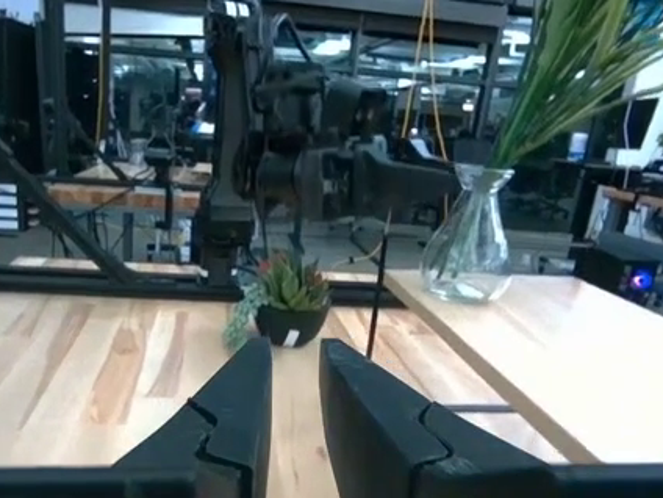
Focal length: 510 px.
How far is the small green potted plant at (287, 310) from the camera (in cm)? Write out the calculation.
Actual size ≈ 10.3 cm
Opposite edges: (243, 292), (321, 325)
Apparent size = sqrt((321 - 243)^2 + (325 - 292)^2) = 85 px
Distance = focal length * actual size / apparent size = 510 * 10.3 / 85 = 61.8 cm
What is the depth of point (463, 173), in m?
0.387
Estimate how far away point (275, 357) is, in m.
0.602
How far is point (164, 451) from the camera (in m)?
0.062
